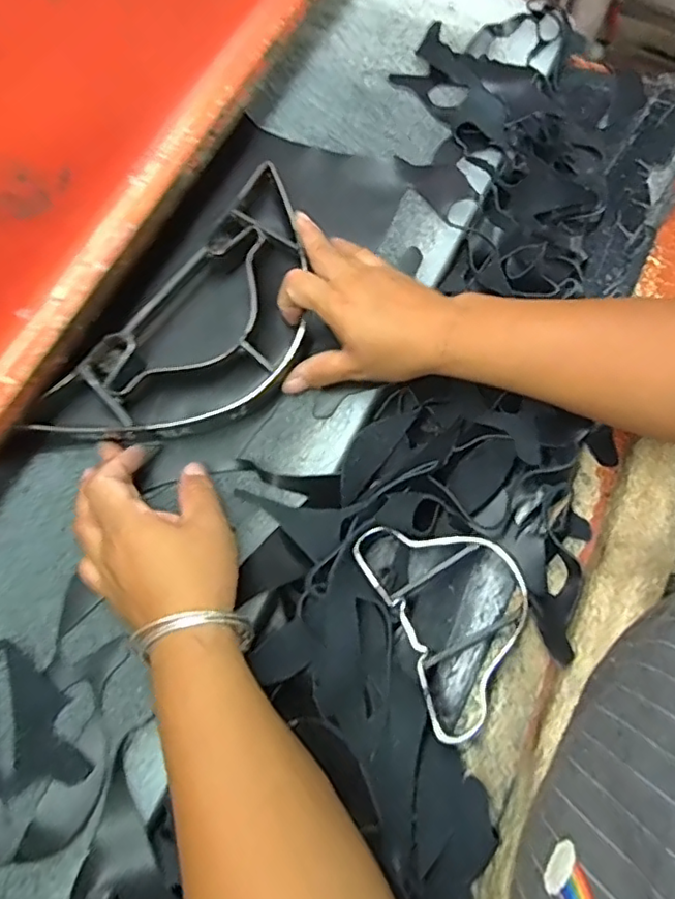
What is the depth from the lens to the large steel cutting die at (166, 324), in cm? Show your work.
Edges: (273, 163), (19, 431)
Real span across the line of sight ≈ 27.3 cm
Span in the image = √((273 − 19)² + (431 − 163)²) = 369 px
Focal length ≈ 620 px
Depth = focal length × real span ÷ span in the image = 620 × 27.3 ÷ 369 = 45.9 cm
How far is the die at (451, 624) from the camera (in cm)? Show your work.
Edges: (371, 527), (470, 743)
Real span across the line of sight ≈ 15.6 cm
Span in the image = √((470 − 371)² + (743 − 527)²) = 238 px
Depth = focal length × real span ÷ span in the image = 620 × 15.6 ÷ 238 = 40.6 cm
